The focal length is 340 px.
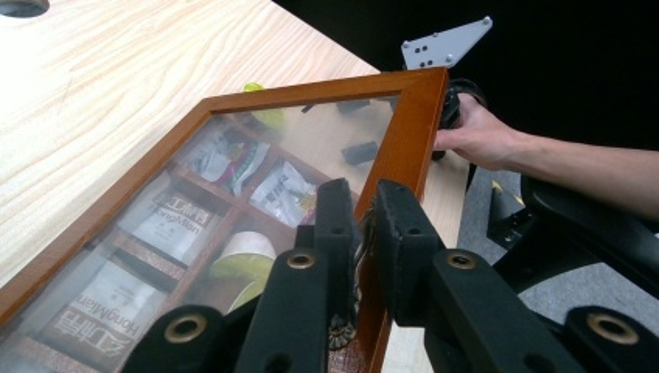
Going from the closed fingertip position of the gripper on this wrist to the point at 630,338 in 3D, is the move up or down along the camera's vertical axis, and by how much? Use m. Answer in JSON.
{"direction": "down", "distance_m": 0.017}

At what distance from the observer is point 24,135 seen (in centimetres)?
26.5

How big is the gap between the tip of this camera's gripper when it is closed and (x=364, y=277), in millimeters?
22

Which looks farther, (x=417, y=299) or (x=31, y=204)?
(x=31, y=204)

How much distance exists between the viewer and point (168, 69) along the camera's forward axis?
0.355m

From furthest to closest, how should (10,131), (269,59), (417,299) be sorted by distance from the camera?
(269,59) > (10,131) > (417,299)

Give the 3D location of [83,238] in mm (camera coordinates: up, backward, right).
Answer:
(-32, -205, -151)

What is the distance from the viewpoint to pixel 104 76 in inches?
12.57

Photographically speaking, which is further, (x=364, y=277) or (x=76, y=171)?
(x=76, y=171)

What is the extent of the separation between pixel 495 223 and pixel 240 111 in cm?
142.2

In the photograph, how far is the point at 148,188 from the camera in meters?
0.233

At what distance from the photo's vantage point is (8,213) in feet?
0.769

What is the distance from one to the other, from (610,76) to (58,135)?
0.798 meters

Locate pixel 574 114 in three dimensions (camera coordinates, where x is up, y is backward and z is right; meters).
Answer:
(0.142, -0.654, 0.477)

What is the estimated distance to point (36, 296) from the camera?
184 millimetres

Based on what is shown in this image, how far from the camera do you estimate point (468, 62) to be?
663 millimetres

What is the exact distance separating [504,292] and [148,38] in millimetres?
422

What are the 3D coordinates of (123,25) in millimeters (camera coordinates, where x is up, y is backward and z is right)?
(174, -360, -223)

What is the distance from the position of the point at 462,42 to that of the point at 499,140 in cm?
11.7

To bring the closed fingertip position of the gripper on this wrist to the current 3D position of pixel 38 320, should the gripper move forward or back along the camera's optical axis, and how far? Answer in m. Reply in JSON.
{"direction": "forward", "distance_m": 0.060}

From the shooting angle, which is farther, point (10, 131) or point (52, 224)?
point (10, 131)

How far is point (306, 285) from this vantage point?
66 mm

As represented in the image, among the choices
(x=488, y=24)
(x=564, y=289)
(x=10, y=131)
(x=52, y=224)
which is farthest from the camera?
(x=564, y=289)

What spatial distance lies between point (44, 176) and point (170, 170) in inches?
4.03

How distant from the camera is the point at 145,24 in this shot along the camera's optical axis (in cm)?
37.4

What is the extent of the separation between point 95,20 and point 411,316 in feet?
1.403

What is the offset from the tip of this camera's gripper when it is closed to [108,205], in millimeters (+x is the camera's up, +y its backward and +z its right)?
(-5, -108, -156)
